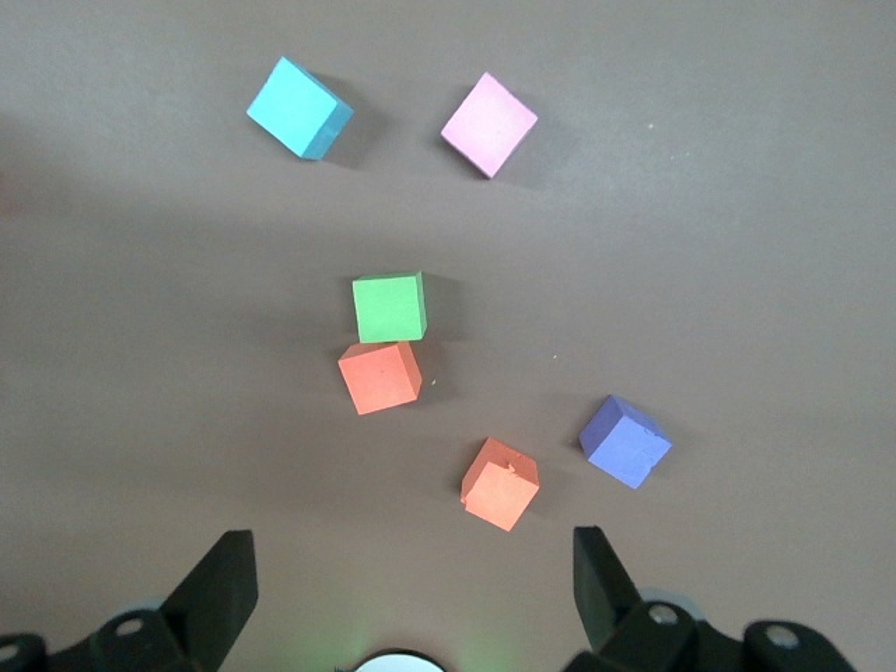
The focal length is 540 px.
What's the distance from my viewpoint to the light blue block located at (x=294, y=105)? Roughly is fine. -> 465mm
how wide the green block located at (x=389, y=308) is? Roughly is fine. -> 63mm
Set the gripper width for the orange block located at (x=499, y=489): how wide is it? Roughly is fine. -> 69mm
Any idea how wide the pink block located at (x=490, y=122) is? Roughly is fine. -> 57mm
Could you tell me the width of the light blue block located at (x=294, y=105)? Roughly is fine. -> 73mm
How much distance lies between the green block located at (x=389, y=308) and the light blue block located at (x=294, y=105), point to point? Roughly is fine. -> 194mm
